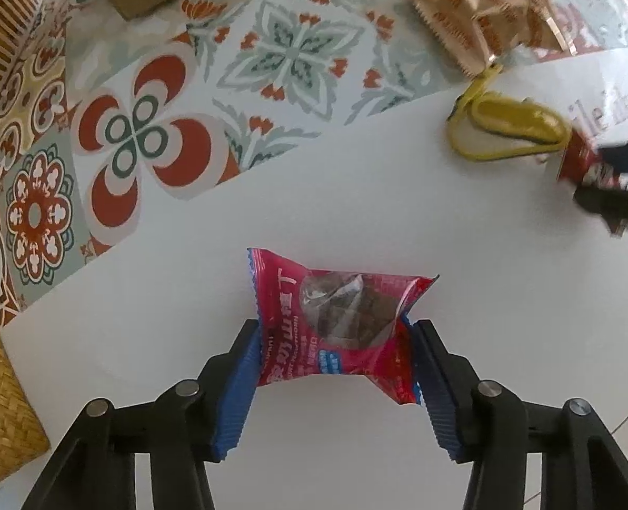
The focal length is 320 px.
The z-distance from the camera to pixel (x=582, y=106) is 13.3 centimeters.
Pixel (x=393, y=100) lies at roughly 13.9 centimeters from the camera.
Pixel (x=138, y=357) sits 14.7 centimeters from the camera.
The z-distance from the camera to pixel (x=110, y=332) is 14.7 centimeters.
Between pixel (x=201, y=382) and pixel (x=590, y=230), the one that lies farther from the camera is pixel (x=590, y=230).
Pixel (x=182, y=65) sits 14.3 centimeters from the camera.
